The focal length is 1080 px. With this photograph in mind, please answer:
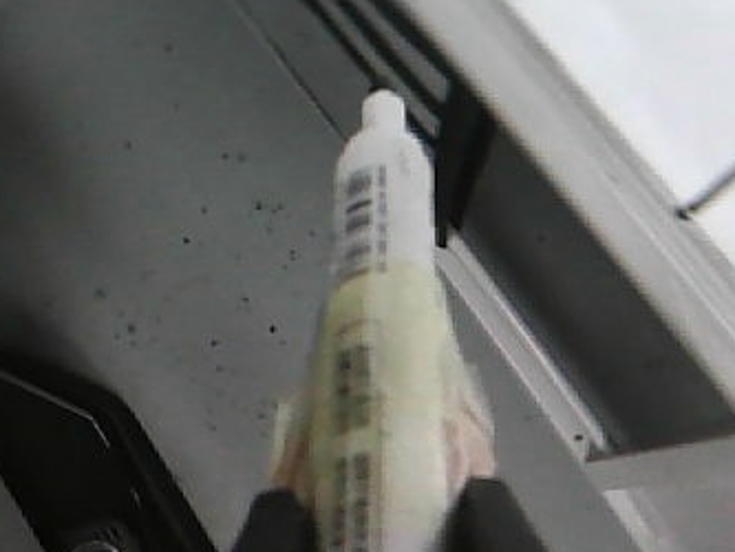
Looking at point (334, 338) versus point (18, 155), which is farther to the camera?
point (18, 155)

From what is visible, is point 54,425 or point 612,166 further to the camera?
point 54,425

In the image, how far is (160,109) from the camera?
3.736ft

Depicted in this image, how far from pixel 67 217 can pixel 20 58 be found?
186 millimetres

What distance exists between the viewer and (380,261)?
13.5cm

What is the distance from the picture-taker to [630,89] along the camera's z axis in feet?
0.775

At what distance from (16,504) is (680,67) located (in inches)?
30.89

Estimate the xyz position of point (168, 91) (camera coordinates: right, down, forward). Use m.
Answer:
(-0.210, -0.195, 1.143)

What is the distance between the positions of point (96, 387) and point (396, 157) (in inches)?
37.72

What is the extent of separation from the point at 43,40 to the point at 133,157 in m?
0.167

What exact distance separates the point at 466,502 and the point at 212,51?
1.088m

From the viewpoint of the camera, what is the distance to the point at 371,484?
107 mm

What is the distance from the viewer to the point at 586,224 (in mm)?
250

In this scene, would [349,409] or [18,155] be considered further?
[18,155]

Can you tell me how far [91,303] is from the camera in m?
1.096

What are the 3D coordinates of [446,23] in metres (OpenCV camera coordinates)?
(0.019, -0.060, 0.258)

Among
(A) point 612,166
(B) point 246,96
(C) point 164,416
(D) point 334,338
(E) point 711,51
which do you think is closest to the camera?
(D) point 334,338

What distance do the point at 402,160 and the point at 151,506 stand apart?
2.811 feet

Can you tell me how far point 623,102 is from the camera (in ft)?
0.783

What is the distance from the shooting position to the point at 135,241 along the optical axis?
43.68 inches

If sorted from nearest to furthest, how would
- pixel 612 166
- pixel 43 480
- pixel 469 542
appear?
1. pixel 469 542
2. pixel 612 166
3. pixel 43 480

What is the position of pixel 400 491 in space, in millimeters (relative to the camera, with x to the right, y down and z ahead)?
(3, 21, 106)

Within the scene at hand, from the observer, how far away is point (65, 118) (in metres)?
1.140
